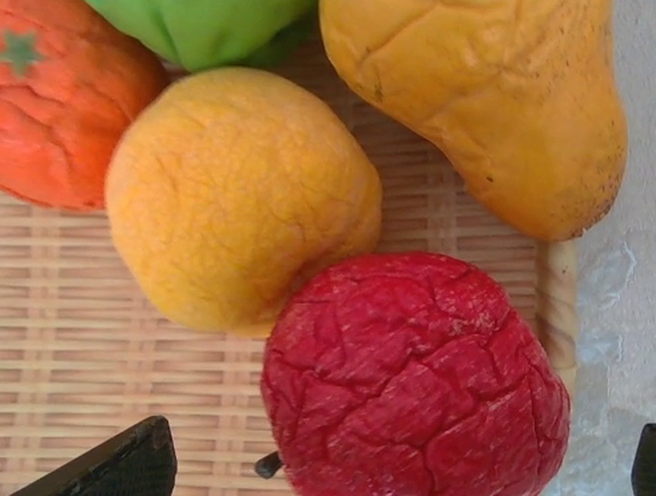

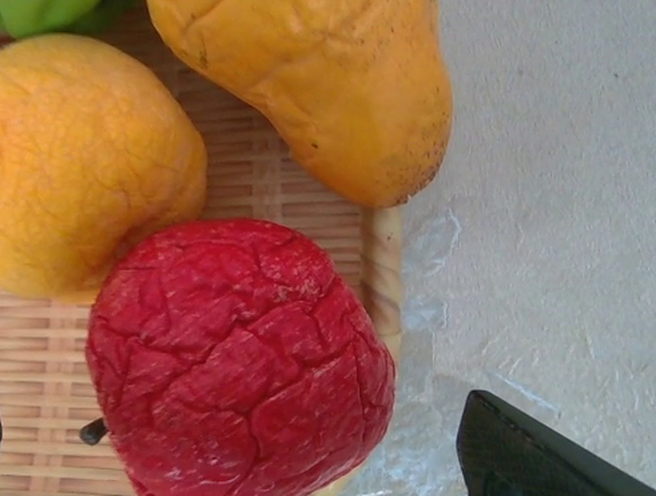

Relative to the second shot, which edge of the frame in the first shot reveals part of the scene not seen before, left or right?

left

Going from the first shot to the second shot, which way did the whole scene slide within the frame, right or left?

left

